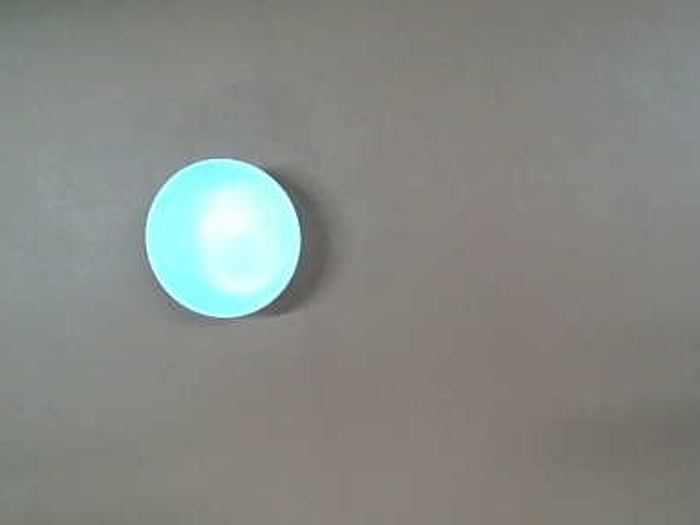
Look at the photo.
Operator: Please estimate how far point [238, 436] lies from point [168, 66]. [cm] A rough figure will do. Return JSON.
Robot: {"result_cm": 31}
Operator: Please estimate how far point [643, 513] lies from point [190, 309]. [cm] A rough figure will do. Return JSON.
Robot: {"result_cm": 41}
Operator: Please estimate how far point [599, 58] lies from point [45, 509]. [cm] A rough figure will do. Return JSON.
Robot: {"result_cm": 60}
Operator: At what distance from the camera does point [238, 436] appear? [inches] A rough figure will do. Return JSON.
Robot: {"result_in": 23}
